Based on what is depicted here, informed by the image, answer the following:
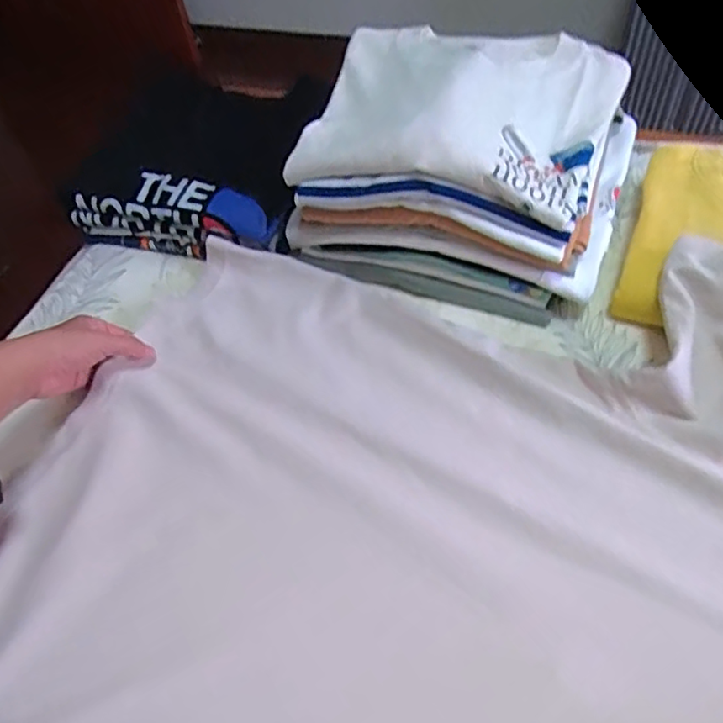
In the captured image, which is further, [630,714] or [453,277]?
[453,277]

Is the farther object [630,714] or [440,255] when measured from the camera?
[440,255]

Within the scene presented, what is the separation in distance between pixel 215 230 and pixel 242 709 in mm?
465

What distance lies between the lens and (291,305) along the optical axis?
0.642m

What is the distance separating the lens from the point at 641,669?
16.09 inches

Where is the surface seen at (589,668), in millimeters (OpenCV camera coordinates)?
(155, 209, 413)

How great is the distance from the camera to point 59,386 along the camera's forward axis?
1.764 ft

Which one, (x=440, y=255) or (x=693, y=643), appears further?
(x=440, y=255)

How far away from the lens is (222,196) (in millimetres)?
662

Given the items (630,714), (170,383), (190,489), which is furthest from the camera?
(170,383)

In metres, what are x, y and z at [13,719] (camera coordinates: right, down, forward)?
(-0.243, 0.250, 0.425)

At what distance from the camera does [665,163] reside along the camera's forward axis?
2.163ft

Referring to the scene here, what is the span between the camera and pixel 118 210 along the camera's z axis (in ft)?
2.395

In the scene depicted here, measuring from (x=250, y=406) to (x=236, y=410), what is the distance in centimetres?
1.3

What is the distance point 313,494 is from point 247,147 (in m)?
0.749

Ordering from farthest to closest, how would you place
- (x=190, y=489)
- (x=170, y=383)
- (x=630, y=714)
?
(x=170, y=383) → (x=190, y=489) → (x=630, y=714)

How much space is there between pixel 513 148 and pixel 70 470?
48.7 cm

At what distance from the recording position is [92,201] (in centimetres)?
73.1

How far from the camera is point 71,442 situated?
0.552 m

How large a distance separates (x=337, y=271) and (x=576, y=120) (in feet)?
0.925

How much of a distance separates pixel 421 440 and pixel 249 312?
24.1cm

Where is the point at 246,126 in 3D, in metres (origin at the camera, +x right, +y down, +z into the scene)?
(-0.190, -0.389, 1.006)

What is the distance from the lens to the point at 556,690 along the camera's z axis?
40.8 centimetres
